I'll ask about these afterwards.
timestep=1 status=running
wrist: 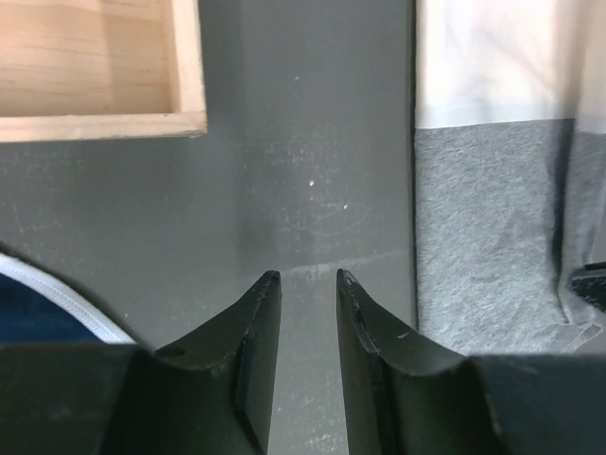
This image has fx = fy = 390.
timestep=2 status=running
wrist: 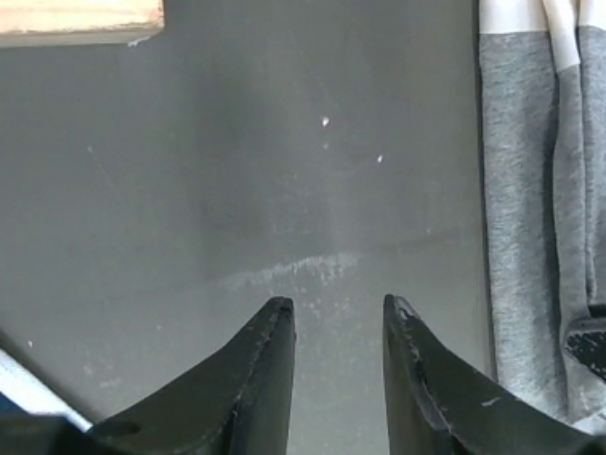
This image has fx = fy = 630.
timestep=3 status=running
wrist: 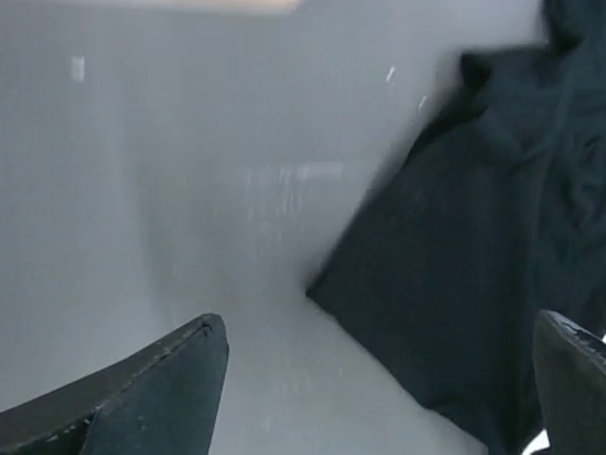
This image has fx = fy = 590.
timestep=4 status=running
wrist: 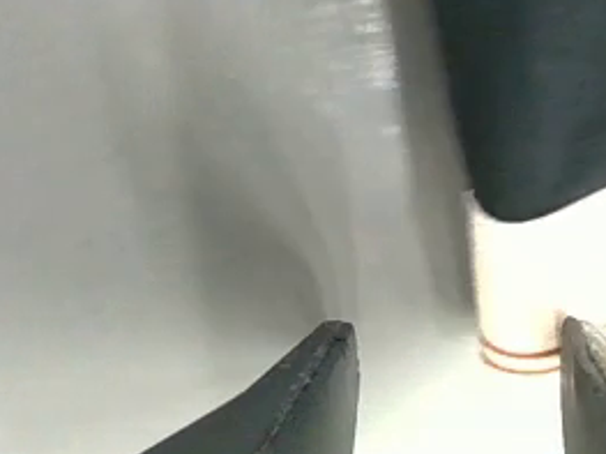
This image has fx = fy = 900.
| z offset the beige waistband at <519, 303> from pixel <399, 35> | 21 mm |
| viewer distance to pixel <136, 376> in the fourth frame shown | 148 mm |
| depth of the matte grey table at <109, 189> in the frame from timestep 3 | 226 mm |
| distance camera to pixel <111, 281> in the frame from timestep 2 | 166 mm |
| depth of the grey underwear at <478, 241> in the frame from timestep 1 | 221 mm |
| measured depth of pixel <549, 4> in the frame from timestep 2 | 194 mm |
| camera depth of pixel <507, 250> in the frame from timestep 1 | 231 mm |
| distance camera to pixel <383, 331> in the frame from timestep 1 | 88 mm |
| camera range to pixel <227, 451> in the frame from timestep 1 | 68 mm |
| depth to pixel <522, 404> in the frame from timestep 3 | 299 mm |
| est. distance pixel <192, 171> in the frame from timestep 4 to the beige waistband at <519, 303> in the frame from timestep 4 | 62 mm |
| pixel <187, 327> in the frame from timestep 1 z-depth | 172 mm |
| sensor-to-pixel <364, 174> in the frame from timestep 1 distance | 185 mm |
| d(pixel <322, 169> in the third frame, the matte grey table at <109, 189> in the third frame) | 87 mm |
